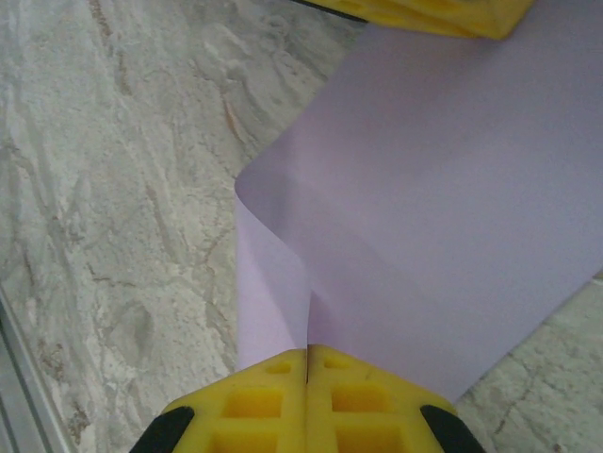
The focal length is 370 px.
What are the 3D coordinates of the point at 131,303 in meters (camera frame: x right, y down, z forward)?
(-0.082, 0.037, 0.176)

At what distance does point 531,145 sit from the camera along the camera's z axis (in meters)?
0.094

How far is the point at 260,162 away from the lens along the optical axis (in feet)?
0.471

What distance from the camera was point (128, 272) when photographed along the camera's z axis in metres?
0.181

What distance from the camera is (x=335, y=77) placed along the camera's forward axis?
0.427ft

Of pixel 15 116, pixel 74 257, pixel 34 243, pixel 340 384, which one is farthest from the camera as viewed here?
pixel 15 116

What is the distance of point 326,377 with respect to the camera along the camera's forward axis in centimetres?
7.5

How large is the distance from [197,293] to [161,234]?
37mm

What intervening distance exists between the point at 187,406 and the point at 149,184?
0.139m

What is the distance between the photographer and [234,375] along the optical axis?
77 millimetres

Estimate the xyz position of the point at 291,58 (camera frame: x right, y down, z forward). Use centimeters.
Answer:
(-0.4, -6.5, 14.3)

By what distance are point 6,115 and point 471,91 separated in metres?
0.356

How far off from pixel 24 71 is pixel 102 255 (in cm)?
20.5

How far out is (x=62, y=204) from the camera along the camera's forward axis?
227 mm

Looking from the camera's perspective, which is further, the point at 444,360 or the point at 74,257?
the point at 74,257

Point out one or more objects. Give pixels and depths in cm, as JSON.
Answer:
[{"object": "paper", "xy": [443, 188], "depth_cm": 10.5}]

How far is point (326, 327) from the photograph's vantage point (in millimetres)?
110

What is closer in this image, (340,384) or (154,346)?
(340,384)
